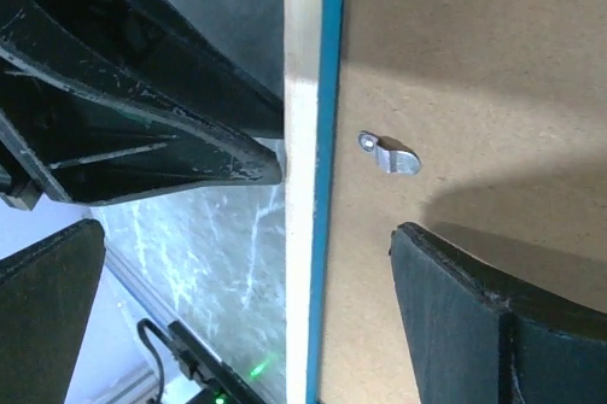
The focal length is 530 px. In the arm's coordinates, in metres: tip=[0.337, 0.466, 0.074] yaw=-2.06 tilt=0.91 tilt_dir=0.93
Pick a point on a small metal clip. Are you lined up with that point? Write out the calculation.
Small metal clip: pixel (398, 160)
Going straight down, the gripper lands at: (352, 167)
Gap right in the picture ≈ 0.015 m
Gap up in the picture ≈ 0.014 m
Picture right, in the arm's axes = (cos(yaw), sin(yaw)) = (cos(-2.06), sin(-2.06)) = (-0.470, -0.883)
Picture up, in the arm's axes = (-sin(yaw), cos(yaw)) = (0.883, -0.470)
Move = gap right × picture right + gap up × picture up = 0.015 × (-0.470, -0.883) + 0.014 × (0.883, -0.470) = (0.005, -0.020) m
New position = tip + move = (0.337, 0.466) + (0.005, -0.020) = (0.342, 0.446) m
Length of the move = √(0.005² + (-0.020)²) = 0.021 m
Lined up (within 0.02 m)? 0.021 ≥ 0.02, so no
